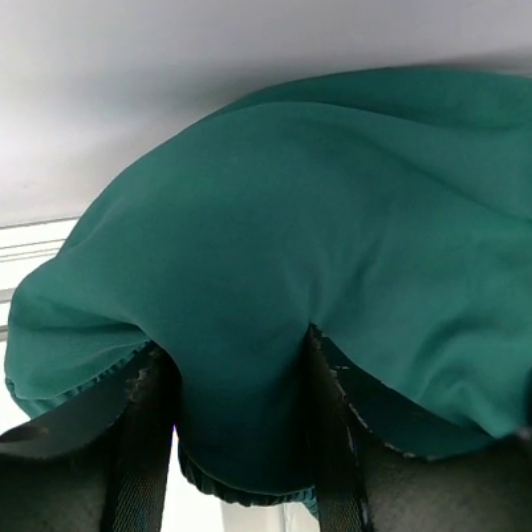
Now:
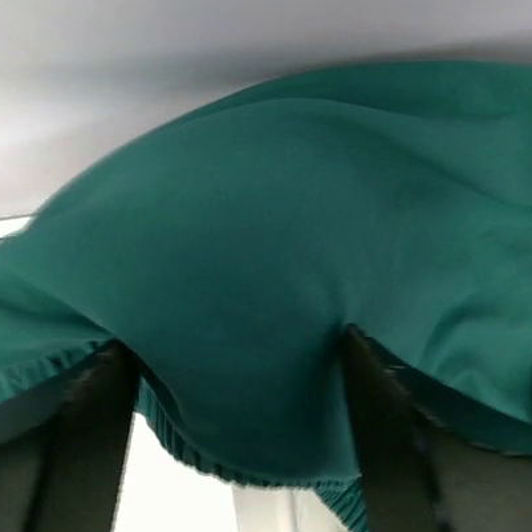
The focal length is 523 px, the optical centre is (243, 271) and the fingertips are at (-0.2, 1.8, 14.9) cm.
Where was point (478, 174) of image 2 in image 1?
[477, 185]
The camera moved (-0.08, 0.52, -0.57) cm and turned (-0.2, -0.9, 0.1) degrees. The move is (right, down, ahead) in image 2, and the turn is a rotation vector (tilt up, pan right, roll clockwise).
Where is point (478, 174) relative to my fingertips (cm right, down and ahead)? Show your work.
Same point in image 1: (477, 185)
Lens distortion: small
With the camera's turn undone = (477, 185) rotated by (0.2, 0.9, -0.1) degrees = (487, 182)
Shift in x = 487 − 478 = 9 px, too small to triangulate
Estimated depth ≈ 16.0 cm
Right of the camera = (x − centre x) × depth / focal length = (478 − 243) × 16.0 / 523 = 7.2 cm
Down from the camera = (y − centre y) × depth / focal length = (174 − 271) × 16.0 / 523 = -3.0 cm
Offset = (right, down, depth) − fingertips = (7.2, -3.0, 16.0) − (-0.2, 1.8, 14.9) = (7.4, -4.8, 1.1) cm
Between the fingers? no
